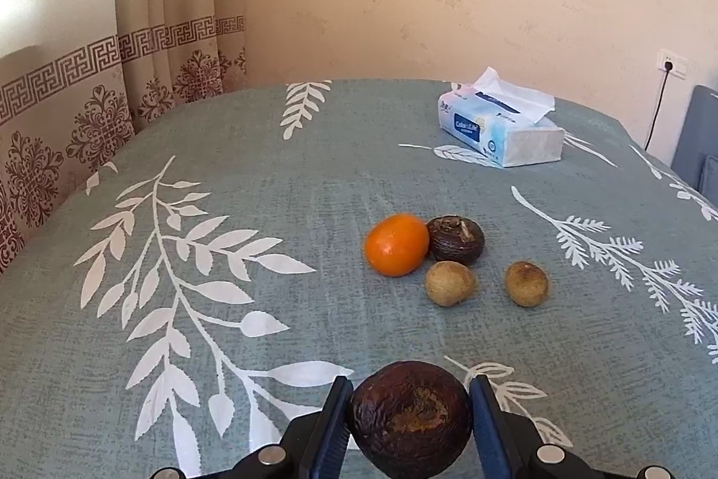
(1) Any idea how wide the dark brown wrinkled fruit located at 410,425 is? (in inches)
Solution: 1.5 inches.
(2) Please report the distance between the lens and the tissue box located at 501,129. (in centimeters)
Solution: 32.0 centimeters.
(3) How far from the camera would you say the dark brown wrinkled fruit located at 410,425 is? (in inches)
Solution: 4.0 inches.
